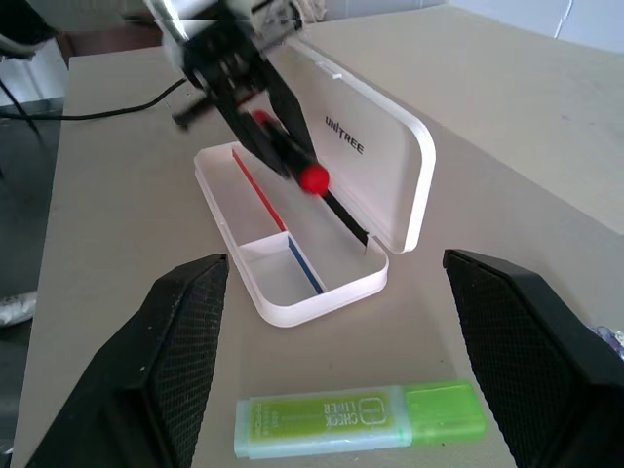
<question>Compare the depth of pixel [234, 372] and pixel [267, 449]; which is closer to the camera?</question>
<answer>pixel [267, 449]</answer>
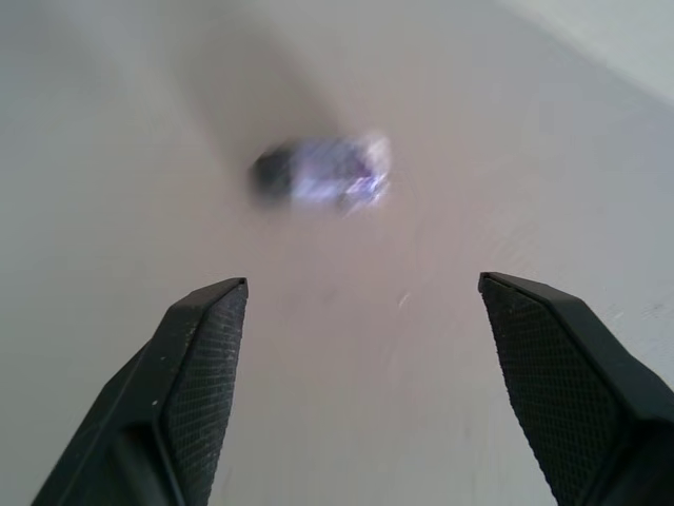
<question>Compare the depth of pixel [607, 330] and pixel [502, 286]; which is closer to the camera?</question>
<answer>pixel [607, 330]</answer>
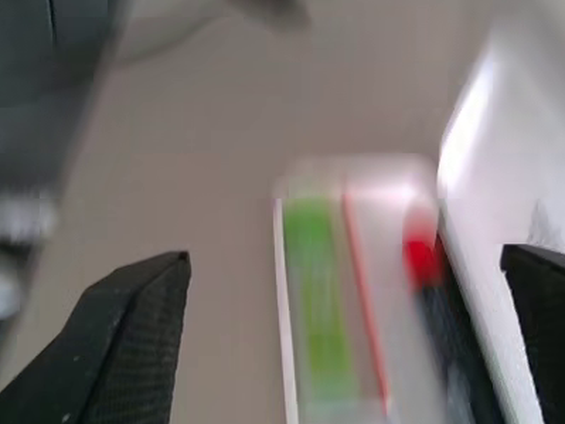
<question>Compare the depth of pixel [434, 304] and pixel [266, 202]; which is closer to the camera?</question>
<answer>pixel [434, 304]</answer>
